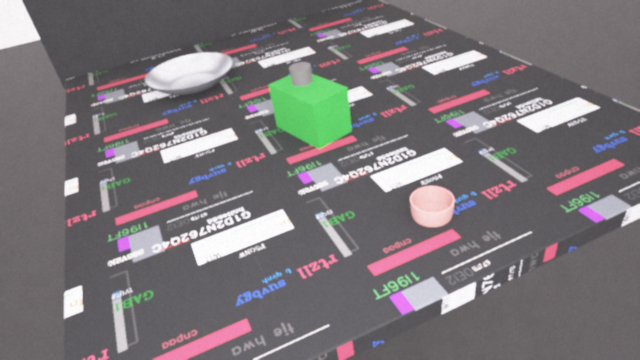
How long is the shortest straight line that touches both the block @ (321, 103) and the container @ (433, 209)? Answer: 20 centimeters
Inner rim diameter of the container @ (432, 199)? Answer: 5 centimeters
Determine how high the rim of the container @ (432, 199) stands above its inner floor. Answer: 2 centimeters
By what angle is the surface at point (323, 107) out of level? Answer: 90 degrees
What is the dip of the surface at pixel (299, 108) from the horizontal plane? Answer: 90 degrees
